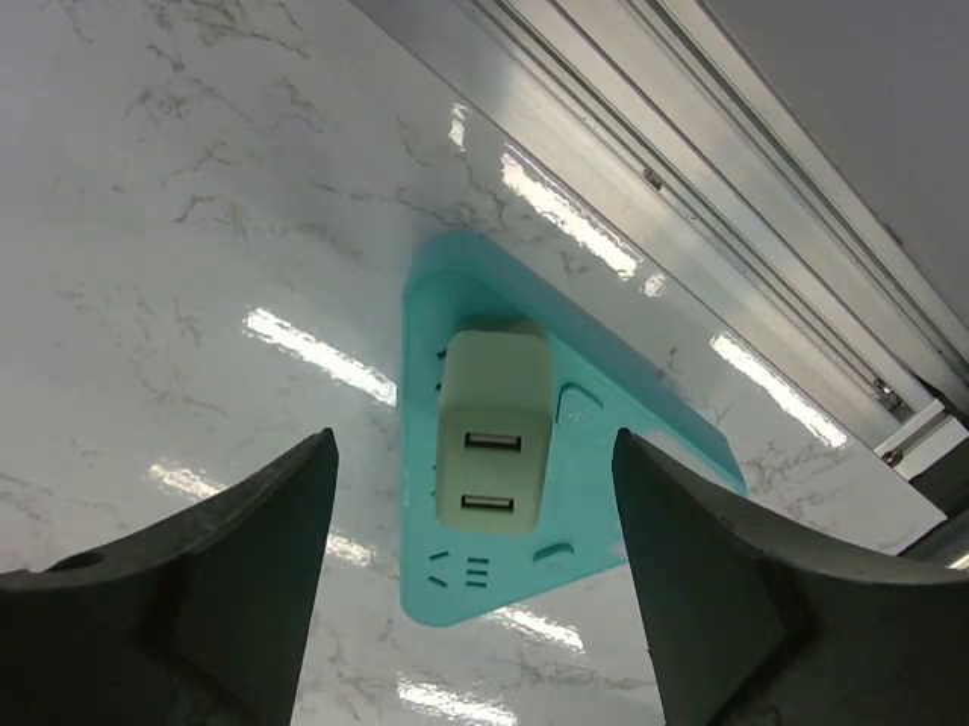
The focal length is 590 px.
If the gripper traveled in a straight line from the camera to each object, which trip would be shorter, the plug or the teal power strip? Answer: The plug
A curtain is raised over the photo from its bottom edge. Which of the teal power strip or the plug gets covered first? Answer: The teal power strip
